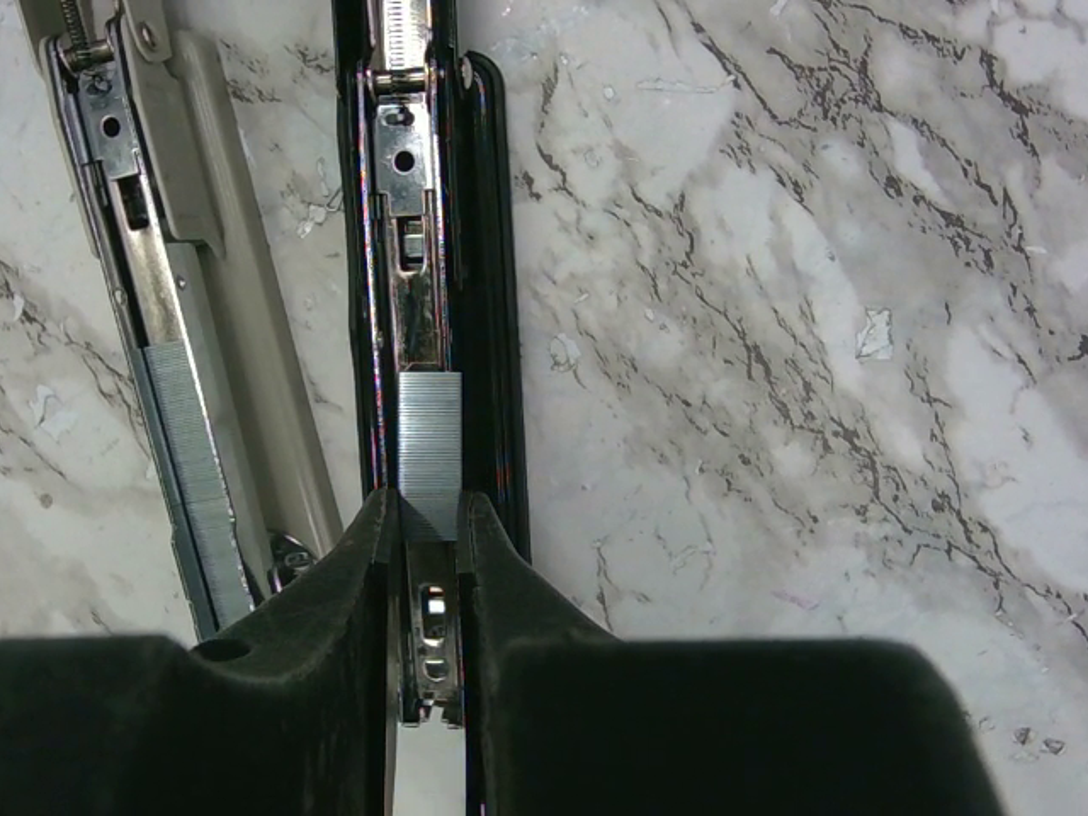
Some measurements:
> need distance the staples at [429, 434] to the open black stapler at [500, 255]
(in mm) No need to be exact.
47 mm.
> how long the staples at [429, 434] in real life
(in mm) No need to be exact.
30 mm.
> What's the depth to the open black stapler at [500, 255], in mm? No need to be exact.
165 mm.
> How much jaw opening does the staples at [429, 434] require, in mm? No need to be exact.
12 mm.
